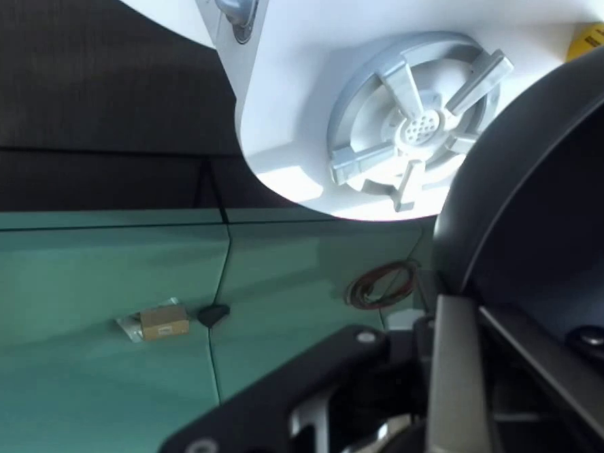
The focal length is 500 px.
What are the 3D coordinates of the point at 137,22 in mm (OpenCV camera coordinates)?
(-443, -556, 1428)

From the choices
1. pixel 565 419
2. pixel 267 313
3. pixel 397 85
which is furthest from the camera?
pixel 267 313

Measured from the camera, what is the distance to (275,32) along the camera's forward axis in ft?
0.90

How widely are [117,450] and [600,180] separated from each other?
1.67 metres

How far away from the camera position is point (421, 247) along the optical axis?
6.304 feet

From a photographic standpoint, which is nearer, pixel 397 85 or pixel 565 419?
pixel 565 419

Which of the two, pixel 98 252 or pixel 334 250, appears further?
pixel 334 250

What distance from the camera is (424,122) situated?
0.34m

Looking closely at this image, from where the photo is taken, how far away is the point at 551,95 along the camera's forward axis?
136 mm

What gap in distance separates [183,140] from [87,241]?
1.677ft

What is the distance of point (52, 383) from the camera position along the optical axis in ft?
5.29

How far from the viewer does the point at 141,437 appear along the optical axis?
159.7 cm

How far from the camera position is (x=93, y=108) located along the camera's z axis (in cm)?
157.3

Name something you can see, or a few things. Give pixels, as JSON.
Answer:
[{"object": "coiled reddish cable", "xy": [362, 293]}]

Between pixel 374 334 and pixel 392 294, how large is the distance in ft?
6.69

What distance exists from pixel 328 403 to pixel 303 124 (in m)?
0.25

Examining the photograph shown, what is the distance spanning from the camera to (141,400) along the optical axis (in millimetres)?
1659

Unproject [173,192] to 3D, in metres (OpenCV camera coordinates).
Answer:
(-0.466, -0.125, 1.891)
